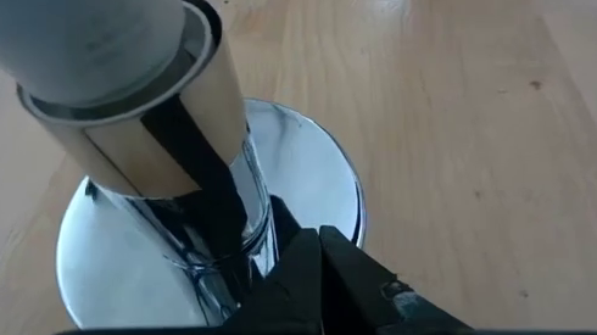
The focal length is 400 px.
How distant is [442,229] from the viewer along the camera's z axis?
0.422 feet

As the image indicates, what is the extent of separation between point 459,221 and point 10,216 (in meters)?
0.158

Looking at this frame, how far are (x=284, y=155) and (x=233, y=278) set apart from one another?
46 mm

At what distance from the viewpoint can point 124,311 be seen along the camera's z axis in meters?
0.109

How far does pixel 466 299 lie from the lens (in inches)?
4.51

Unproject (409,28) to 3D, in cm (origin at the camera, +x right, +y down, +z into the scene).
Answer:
(5.3, -6.7, 19.4)

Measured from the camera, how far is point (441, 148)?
0.490ft

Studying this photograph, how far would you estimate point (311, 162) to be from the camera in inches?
5.21

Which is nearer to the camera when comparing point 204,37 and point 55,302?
point 204,37

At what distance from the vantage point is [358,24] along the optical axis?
0.198 meters

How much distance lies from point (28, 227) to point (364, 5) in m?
0.182

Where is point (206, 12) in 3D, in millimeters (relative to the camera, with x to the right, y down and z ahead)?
(-16, -27, 68)

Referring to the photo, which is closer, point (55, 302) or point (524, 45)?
point (55, 302)

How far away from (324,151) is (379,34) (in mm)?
87

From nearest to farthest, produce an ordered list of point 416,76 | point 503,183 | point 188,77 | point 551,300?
point 188,77, point 551,300, point 503,183, point 416,76

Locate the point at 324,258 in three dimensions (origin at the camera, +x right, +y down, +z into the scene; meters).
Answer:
(0.006, 0.020, 0.085)

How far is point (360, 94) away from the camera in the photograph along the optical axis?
16.9 cm

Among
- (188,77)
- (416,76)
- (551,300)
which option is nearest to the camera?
(188,77)

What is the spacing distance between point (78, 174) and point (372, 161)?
0.112 m

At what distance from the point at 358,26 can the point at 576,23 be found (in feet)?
0.332

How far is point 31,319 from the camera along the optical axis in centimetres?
11.5

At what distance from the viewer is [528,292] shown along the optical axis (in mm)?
115

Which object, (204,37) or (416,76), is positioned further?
(416,76)
